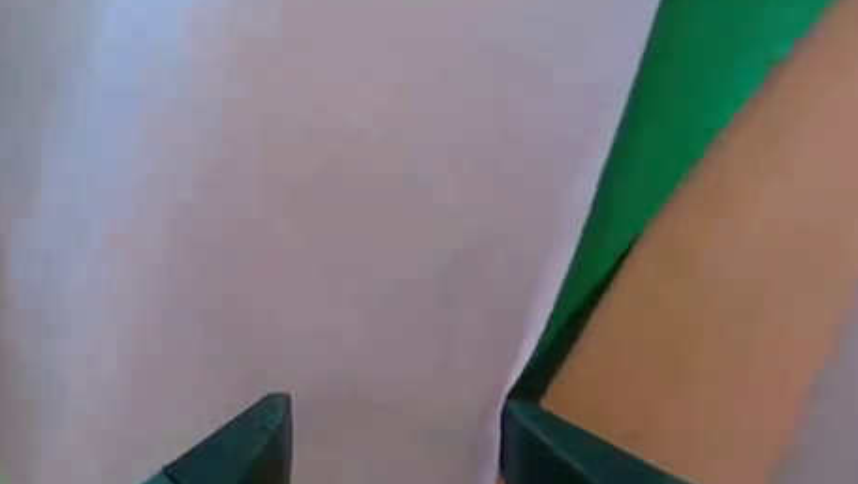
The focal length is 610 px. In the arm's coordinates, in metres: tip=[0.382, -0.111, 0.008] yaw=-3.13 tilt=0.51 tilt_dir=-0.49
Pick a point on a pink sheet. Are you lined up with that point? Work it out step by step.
Pink sheet: at (307, 225)
Going straight down, the gripper lands at: (430, 402)
Offset right in the picture ≈ -0.028 m
Offset up in the picture ≈ 0.035 m
Picture right, in the arm's axes = (cos(yaw), sin(yaw)) = (cos(-3.13), sin(-3.13)) = (-1.000, -0.012)
Picture up, in the arm's axes = (-sin(yaw), cos(yaw)) = (0.012, -1.000)
Move = offset right · picture right + offset up · picture up = -0.028 · (-1.000, -0.012) + 0.035 · (0.012, -1.000) = (0.028, -0.035) m
Goal = tip + move = (0.382, -0.111) + (0.028, -0.035) = (0.410, -0.146) m
Length of the move = √(0.028² + (-0.035)²) = 0.045 m
Lined up (within 0.02 m)? 0.045 ≥ 0.02, so no
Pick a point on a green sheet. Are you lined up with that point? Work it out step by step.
Green sheet: at (719, 72)
Going straight down, the gripper lands at: (430, 402)
Offset right in the picture ≈ 0.046 m
Offset up in the picture ≈ 0.059 m
Picture right, in the arm's axes = (cos(yaw), sin(yaw)) = (cos(-3.13), sin(-3.13)) = (-1.000, -0.012)
Picture up, in the arm's axes = (-sin(yaw), cos(yaw)) = (0.012, -1.000)
Move = offset right · picture right + offset up · picture up = 0.046 · (-1.000, -0.012) + 0.059 · (0.012, -1.000) = (-0.045, -0.060) m
Goal = tip + move = (0.382, -0.111) + (-0.045, -0.060) = (0.337, -0.171) m
Length of the move = √((-0.045)² + (-0.060)²) = 0.075 m
Lined up (within 0.02 m)? 0.075 ≥ 0.02, so no
